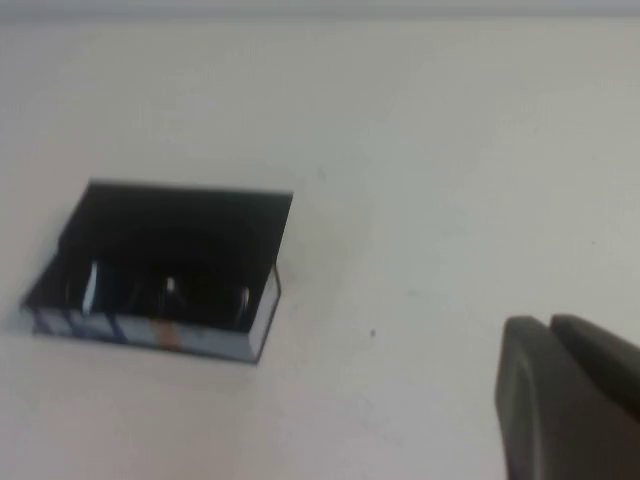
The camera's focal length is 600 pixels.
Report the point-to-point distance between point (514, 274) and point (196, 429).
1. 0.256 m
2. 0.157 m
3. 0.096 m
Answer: 1
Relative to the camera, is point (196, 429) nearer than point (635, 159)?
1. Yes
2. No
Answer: 1
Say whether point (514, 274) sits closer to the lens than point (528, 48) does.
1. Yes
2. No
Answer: 1
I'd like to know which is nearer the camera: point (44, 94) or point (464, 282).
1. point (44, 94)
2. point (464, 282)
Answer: 2
